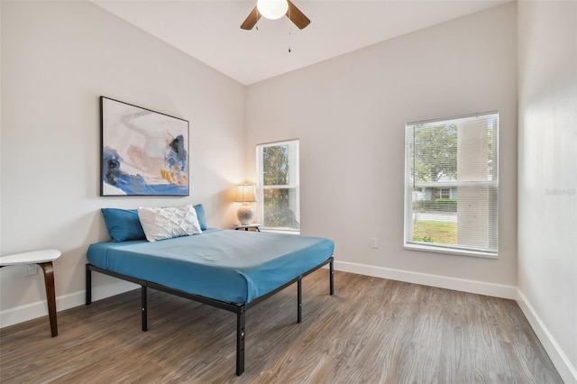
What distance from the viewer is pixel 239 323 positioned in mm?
1594

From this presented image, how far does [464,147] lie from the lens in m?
2.92

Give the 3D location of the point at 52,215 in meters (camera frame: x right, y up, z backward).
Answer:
(-2.20, -0.22, -2.40)

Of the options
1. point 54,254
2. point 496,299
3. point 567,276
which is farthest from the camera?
point 496,299

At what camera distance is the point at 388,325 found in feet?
7.06

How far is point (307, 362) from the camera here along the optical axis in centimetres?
168

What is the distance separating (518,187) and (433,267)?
3.96ft

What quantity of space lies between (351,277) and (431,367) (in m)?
1.76

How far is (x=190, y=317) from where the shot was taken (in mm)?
2312

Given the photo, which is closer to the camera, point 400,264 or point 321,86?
point 400,264

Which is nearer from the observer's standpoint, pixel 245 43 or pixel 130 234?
pixel 130 234

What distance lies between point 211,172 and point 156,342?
2587mm

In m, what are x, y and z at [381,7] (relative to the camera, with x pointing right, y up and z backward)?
(0.99, 1.96, -2.73)

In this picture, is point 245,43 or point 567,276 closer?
point 567,276

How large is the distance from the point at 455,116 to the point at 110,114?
384 cm

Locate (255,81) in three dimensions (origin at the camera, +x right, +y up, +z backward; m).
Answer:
(-0.58, 1.95, -4.55)

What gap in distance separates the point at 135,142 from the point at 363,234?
10.2ft

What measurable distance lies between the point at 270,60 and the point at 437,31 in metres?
2.18

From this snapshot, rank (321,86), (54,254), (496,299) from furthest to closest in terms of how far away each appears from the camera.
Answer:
1. (321,86)
2. (496,299)
3. (54,254)

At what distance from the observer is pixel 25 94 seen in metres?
2.24

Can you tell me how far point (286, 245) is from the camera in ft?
7.93

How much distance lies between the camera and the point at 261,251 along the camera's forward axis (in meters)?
2.19

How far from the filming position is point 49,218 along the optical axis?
238cm
